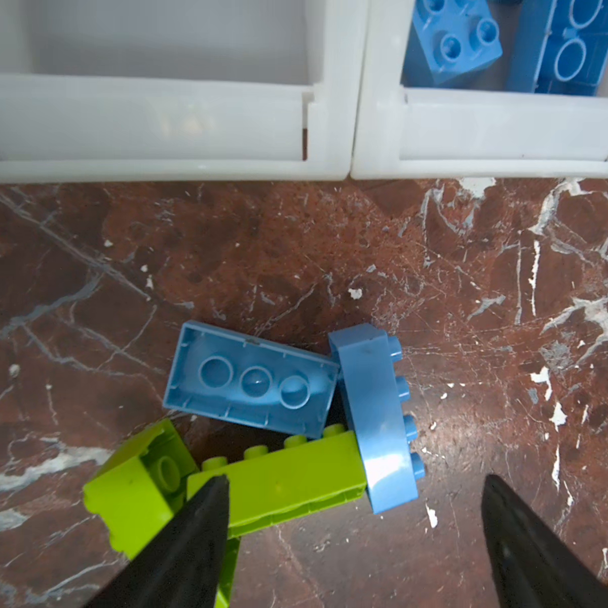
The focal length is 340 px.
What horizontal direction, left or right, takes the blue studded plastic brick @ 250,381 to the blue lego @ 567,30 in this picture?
right
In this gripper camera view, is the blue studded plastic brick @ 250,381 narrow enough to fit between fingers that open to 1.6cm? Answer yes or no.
no
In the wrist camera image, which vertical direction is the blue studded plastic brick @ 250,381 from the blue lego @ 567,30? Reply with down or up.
down
